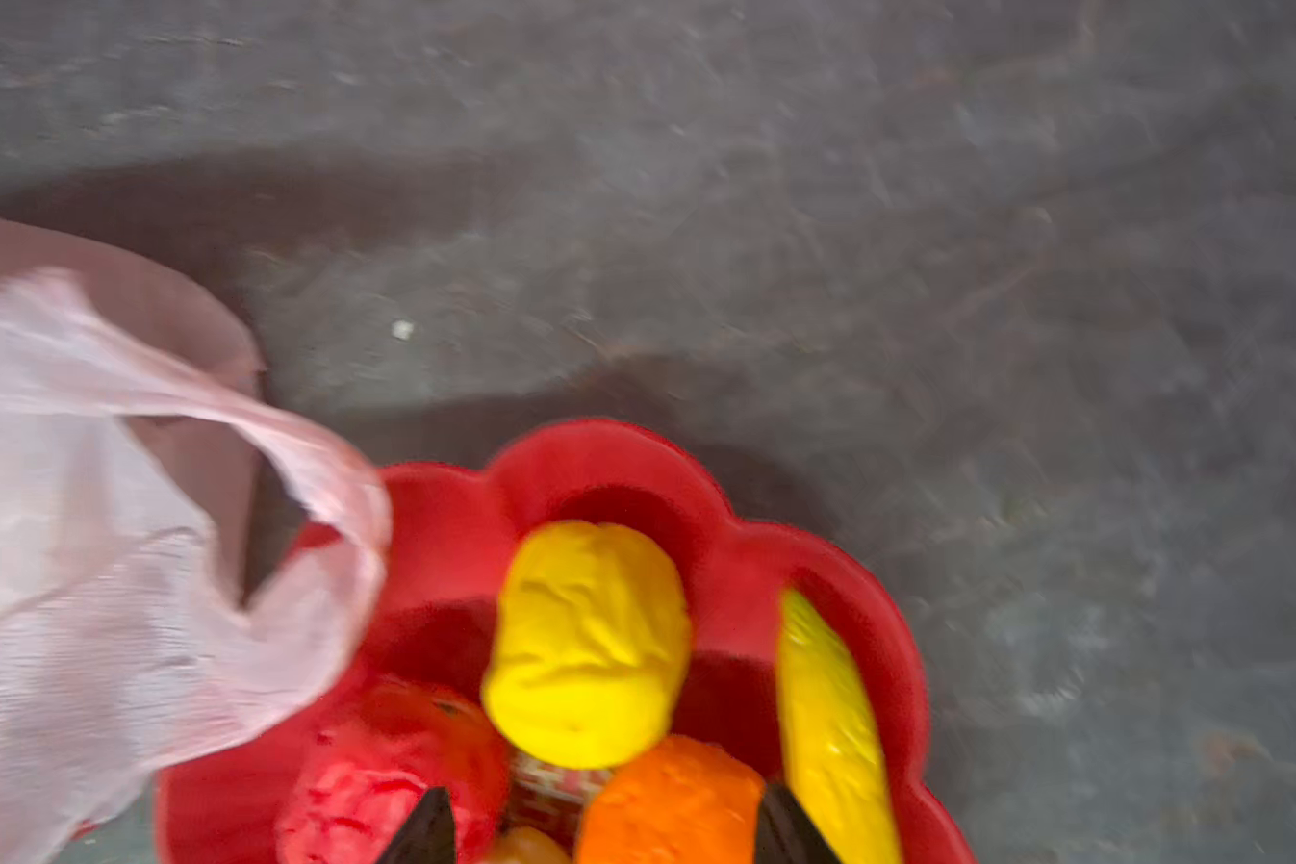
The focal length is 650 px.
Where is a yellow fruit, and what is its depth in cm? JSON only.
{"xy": [590, 654], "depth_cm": 18.5}
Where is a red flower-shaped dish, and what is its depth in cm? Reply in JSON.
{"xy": [590, 470], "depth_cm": 22.6}
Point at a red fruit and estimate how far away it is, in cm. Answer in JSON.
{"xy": [410, 738], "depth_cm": 19.2}
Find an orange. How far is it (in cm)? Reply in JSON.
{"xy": [673, 819], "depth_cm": 18.7}
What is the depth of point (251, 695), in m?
0.204
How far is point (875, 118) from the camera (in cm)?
28.2
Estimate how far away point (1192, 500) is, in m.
0.240
